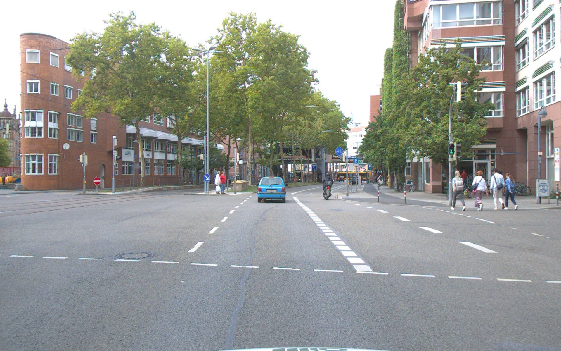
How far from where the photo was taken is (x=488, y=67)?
38.1 metres

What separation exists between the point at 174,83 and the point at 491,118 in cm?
2967

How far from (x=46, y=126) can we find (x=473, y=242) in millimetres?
56288

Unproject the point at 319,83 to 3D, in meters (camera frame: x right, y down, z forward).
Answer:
(4.06, -9.96, 55.44)

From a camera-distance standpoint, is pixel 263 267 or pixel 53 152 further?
pixel 53 152

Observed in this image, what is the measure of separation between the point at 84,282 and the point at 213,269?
75.4 inches

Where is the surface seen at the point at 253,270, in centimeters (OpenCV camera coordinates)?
(-50, 146, 745)

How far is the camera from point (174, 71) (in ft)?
152

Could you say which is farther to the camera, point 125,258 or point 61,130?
point 61,130

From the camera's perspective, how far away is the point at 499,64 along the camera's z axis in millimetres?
37941

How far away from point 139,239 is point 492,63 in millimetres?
35305

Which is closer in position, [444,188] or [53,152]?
[444,188]

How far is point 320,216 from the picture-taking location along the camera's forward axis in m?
16.4

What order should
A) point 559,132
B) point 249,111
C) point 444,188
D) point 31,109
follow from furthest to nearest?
point 31,109 → point 249,111 → point 444,188 → point 559,132

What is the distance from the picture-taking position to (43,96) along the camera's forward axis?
184 feet

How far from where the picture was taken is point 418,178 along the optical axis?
47527 millimetres

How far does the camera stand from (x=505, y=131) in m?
38.8

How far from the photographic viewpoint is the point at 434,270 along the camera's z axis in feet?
24.7

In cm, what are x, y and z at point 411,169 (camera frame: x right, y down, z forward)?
(1283, -32, 4797)

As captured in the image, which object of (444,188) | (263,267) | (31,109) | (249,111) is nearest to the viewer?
(263,267)

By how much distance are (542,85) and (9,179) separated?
2707 inches

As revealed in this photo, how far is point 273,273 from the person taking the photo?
7.23m

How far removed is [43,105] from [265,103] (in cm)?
3017
